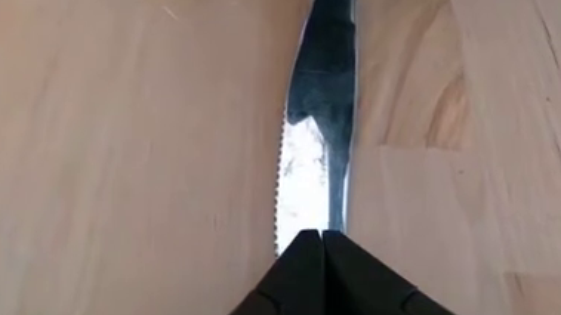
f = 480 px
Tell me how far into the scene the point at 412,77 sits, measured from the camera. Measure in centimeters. 13.1 cm.
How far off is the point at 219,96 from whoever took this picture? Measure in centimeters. About 12.4 cm from the camera.
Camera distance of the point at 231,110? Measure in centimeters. Maybe 12.3 cm.
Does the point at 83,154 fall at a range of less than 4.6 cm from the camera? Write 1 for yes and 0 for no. 0
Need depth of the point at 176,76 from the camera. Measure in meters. I'd estimate 0.125 m.
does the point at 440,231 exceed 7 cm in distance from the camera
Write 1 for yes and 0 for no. 1
